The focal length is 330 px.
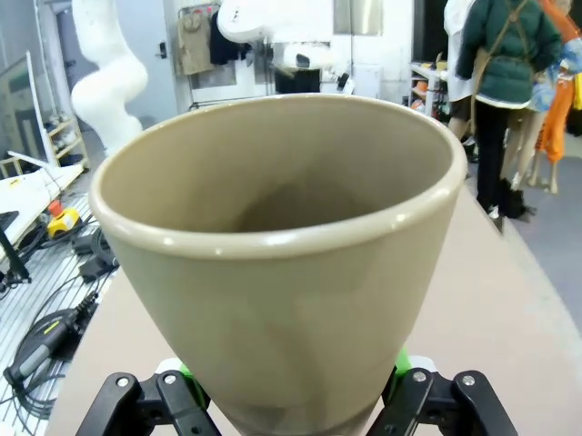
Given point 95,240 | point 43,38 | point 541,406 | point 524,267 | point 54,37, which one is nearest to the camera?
point 541,406

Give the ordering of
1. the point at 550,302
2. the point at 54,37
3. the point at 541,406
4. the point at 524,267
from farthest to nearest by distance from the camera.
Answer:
the point at 54,37 > the point at 524,267 > the point at 550,302 > the point at 541,406

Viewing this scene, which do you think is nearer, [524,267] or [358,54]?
[524,267]

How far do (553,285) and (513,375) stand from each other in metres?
1.644

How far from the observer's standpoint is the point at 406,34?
10.419ft

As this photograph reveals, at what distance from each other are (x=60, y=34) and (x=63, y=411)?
4.824m

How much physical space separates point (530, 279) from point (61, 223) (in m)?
2.061

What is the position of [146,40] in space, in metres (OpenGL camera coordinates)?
(-1.606, 2.032, -2.932)

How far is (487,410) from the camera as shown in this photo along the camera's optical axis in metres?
0.075

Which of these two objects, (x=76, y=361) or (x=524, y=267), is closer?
(x=76, y=361)

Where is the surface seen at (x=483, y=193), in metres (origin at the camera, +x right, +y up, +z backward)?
(1.164, 0.212, -1.804)

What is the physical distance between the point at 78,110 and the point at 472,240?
2.695 ft

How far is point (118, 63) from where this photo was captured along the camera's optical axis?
24.84 inches

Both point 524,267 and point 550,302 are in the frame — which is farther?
point 524,267

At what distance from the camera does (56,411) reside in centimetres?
25.7

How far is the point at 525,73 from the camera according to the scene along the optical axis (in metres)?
1.285

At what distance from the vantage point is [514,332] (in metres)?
0.318

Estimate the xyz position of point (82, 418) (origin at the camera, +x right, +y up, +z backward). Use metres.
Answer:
(-0.226, -0.203, -0.256)

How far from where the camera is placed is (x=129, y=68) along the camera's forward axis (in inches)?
25.76

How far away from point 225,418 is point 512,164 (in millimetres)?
2332

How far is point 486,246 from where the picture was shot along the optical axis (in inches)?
17.37

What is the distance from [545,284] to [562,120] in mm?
1378

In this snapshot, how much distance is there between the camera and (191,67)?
3279mm
